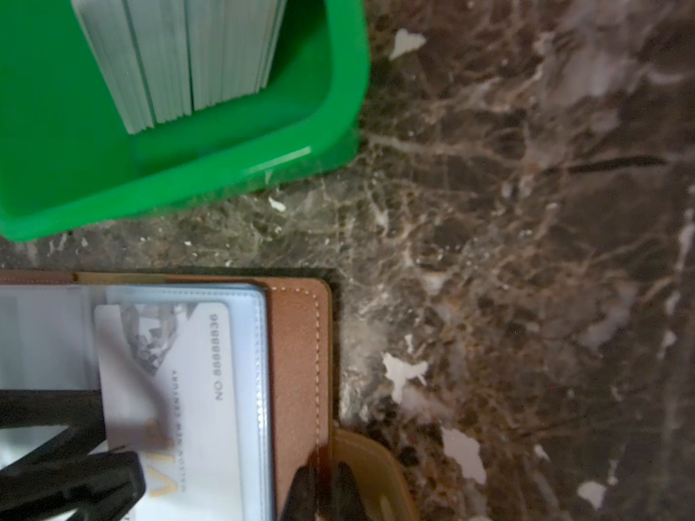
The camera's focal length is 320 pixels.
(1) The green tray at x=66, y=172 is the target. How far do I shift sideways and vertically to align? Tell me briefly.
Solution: You'd go 2.7 inches to the left and 3.0 inches up.
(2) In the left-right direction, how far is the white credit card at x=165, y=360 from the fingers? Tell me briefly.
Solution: For the white credit card: 1.9 inches to the left.
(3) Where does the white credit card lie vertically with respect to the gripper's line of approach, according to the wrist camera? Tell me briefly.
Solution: 0.9 inches up.
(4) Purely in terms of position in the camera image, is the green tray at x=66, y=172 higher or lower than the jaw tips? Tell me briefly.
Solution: The green tray at x=66, y=172 is higher in the camera image.
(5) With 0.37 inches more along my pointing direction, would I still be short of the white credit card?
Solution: yep
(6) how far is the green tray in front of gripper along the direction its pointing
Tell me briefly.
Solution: Around 1.4 inches forward.
